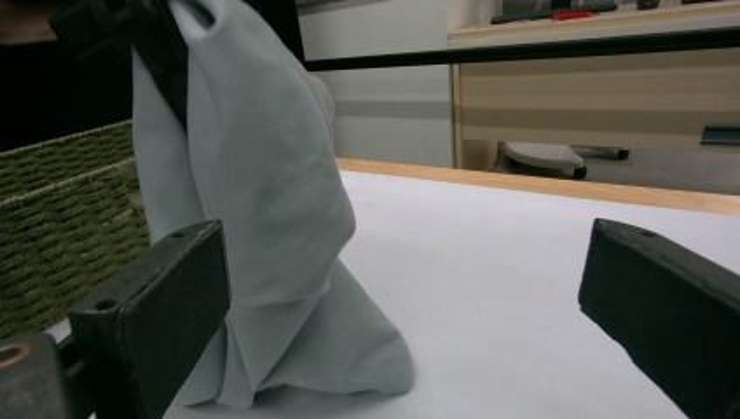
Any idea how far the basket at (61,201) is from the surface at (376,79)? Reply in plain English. The segment joining the basket at (61,201) and the surface at (376,79) has a length of 57.7 in.
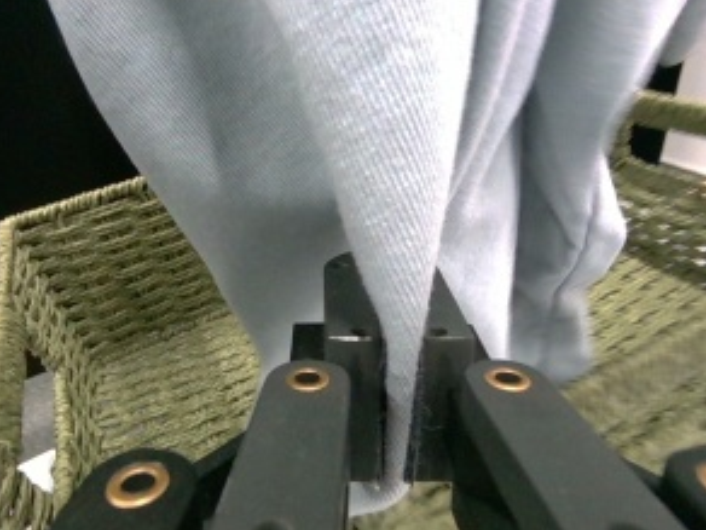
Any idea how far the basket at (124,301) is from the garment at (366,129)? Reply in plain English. The segment joining the basket at (124,301) and the garment at (366,129) has a length of 11.8 in.
